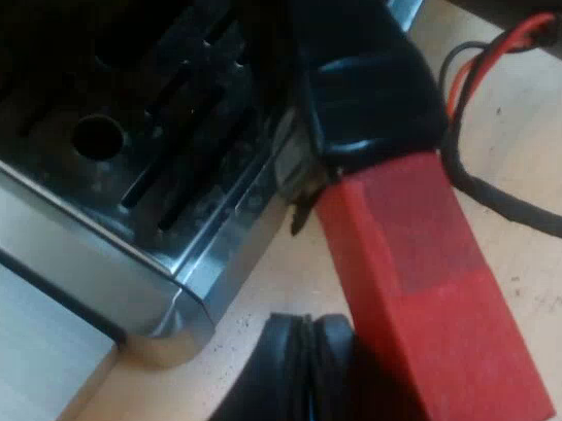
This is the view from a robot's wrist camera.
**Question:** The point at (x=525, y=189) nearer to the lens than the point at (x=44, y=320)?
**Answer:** No.

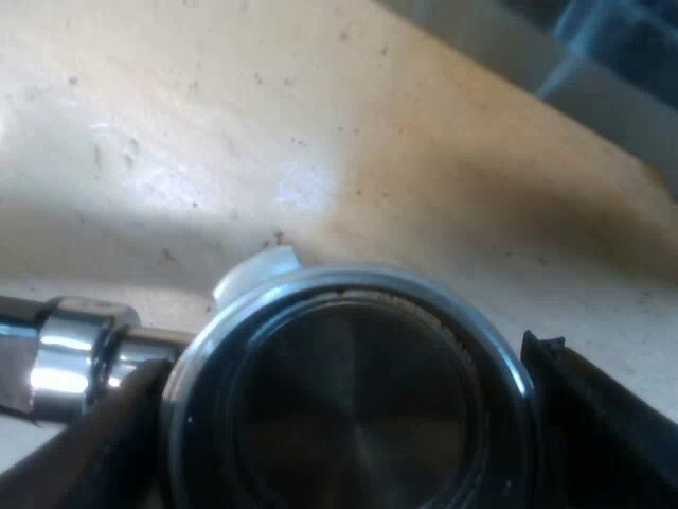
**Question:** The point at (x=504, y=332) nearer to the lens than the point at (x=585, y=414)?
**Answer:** No.

